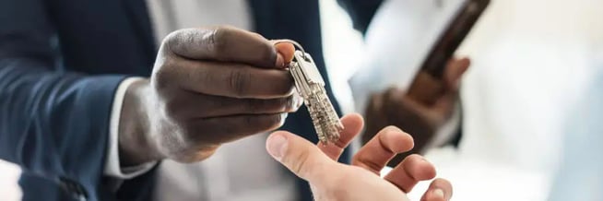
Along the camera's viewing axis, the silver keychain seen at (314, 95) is 80.6 centimeters out.
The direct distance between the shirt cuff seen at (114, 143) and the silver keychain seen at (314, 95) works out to 22.8 centimeters.
